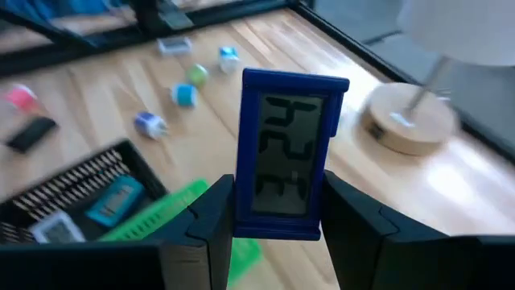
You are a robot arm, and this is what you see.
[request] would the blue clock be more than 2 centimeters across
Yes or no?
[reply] Yes.
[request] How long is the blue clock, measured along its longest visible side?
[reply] 6.0 centimeters.
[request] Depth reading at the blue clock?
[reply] 9.7 centimeters.
